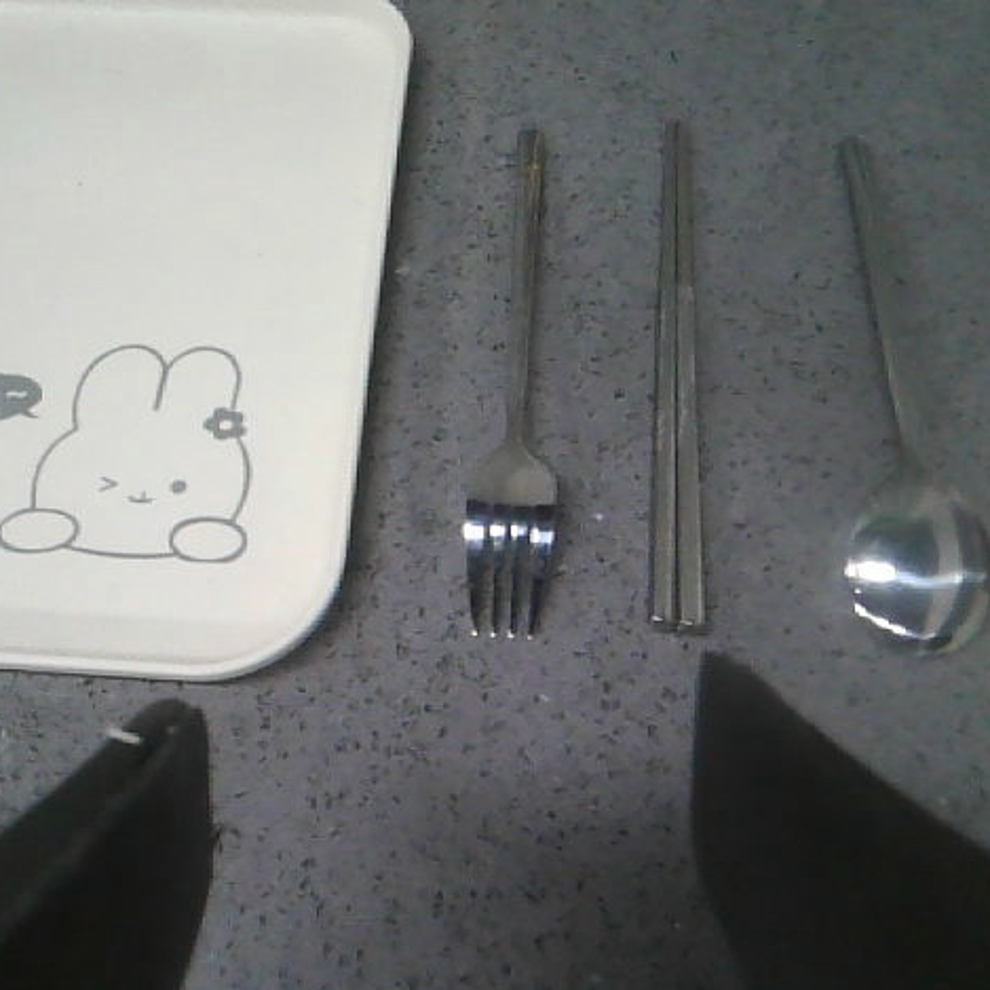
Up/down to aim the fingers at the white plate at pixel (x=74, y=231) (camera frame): up
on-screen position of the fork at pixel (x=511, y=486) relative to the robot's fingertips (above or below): above
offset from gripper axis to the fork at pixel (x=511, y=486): right 1.6 cm, down 3.1 cm
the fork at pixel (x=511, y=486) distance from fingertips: 17.3 cm
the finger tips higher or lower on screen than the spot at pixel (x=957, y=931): higher
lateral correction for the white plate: left
